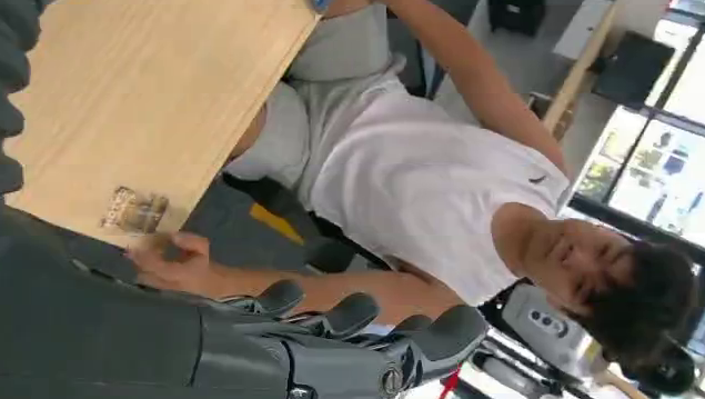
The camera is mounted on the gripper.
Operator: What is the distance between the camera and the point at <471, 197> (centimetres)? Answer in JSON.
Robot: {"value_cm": 92.3}
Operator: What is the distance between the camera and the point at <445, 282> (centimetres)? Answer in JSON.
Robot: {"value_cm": 93.2}
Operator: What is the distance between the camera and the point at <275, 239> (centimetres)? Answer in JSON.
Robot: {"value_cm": 235.4}
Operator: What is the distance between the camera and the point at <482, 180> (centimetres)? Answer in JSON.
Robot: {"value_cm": 92.8}
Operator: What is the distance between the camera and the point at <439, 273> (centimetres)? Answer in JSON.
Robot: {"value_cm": 93.2}
